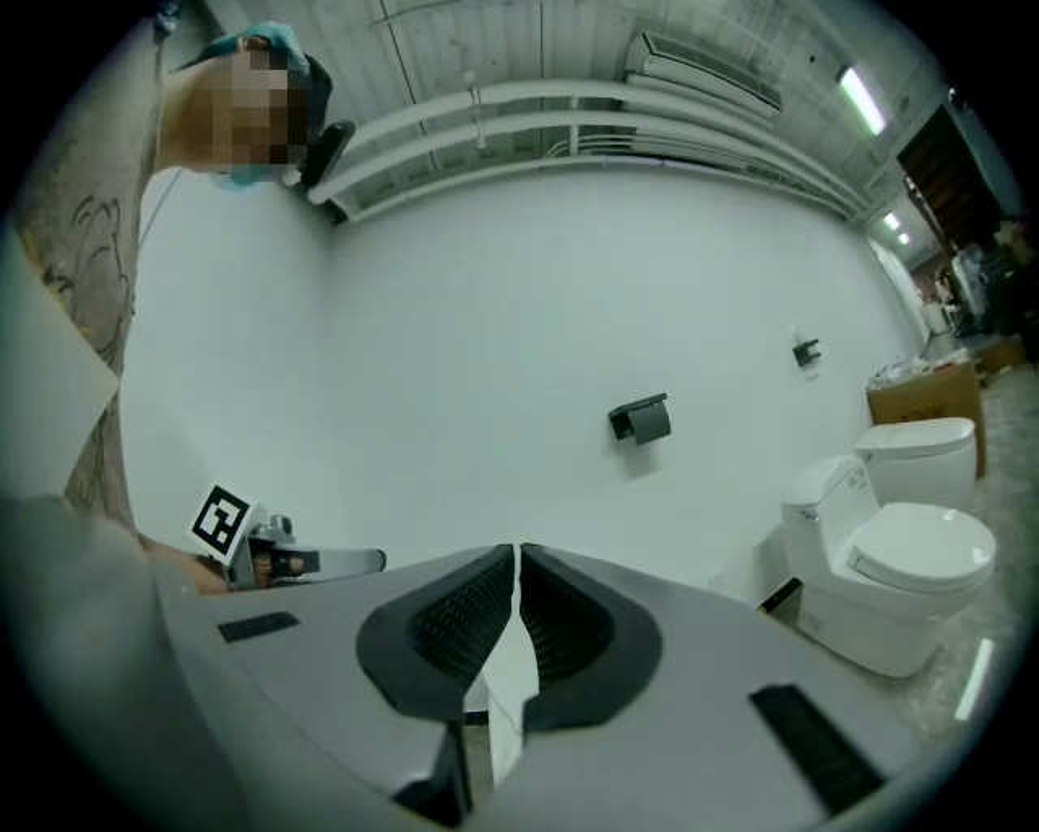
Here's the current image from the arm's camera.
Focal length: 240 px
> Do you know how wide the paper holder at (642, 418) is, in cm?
That'd be about 17.9 centimetres.
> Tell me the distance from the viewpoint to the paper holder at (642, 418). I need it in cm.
The paper holder at (642, 418) sits about 69.0 centimetres away.
